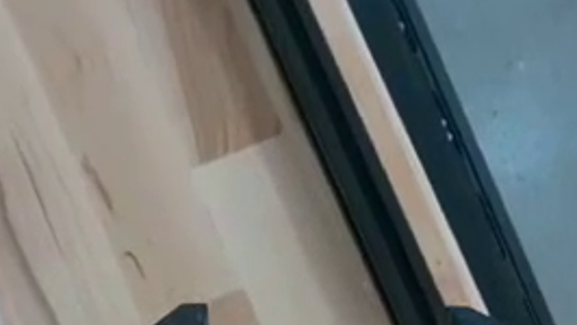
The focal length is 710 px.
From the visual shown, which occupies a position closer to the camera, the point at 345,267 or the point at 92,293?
the point at 92,293

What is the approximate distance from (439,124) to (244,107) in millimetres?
430

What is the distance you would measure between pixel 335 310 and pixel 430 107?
44.0cm

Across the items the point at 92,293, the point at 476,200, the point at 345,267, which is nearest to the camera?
the point at 92,293

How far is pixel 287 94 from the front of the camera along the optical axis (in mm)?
315

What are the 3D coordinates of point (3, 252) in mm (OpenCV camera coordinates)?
(-116, 37, 283)

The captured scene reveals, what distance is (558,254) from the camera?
1234mm

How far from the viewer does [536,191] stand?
1.248 m

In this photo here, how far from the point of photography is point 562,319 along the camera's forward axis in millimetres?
1212

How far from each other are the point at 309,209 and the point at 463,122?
0.455 metres

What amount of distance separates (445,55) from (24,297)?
1077 millimetres

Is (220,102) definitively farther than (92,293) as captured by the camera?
Yes

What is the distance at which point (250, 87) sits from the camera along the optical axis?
12.33 inches

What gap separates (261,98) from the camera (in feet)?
1.027

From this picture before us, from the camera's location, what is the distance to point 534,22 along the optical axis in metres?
1.307

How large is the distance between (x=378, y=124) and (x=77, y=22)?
0.136 m

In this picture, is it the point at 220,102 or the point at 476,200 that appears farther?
the point at 476,200

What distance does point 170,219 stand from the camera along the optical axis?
0.297 m

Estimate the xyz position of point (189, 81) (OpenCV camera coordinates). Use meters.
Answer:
(-0.043, -0.035, 0.309)

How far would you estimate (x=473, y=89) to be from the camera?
1.258m

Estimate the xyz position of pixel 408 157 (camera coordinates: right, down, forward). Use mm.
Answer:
(53, -2, 314)

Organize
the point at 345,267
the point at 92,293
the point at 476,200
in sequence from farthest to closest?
the point at 476,200 > the point at 345,267 > the point at 92,293

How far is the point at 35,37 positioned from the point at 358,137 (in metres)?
0.143
